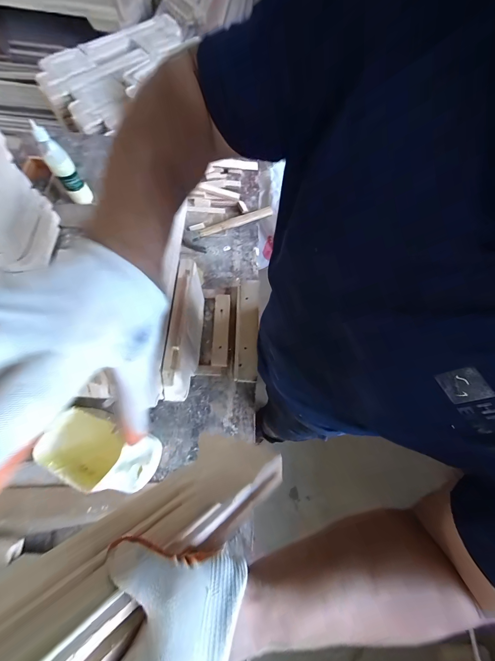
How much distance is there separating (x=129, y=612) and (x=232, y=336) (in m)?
0.604

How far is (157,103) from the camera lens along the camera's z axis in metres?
0.228

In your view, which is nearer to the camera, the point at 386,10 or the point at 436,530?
the point at 386,10

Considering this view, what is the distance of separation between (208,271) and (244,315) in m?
0.213

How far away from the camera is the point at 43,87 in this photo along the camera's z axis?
3.973ft

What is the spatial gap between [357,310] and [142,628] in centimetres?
29.0

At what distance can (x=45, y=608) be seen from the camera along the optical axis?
0.163m

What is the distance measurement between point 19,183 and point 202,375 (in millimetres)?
700

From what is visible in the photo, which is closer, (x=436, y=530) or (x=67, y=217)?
(x=436, y=530)

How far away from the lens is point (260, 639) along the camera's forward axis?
0.171 m

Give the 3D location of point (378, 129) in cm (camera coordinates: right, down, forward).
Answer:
(11.4, -17.5, 21.7)

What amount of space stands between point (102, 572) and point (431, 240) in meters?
0.376

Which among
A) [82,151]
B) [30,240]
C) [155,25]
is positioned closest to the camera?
[30,240]

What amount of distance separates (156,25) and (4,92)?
1.227 m

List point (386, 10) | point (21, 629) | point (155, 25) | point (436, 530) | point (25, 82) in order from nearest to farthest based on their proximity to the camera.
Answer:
point (21, 629), point (386, 10), point (436, 530), point (155, 25), point (25, 82)

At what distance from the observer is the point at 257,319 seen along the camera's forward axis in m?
0.713

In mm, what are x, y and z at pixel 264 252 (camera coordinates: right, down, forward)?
(106, -476, 1518)

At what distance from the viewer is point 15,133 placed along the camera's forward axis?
165.9 centimetres

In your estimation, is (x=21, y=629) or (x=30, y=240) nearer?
(x=21, y=629)

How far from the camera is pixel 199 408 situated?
0.662 m

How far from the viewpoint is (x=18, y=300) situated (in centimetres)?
12.2

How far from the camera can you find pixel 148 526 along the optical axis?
0.223 m

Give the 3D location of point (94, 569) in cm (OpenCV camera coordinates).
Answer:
(-11.4, 17.9, 18.5)
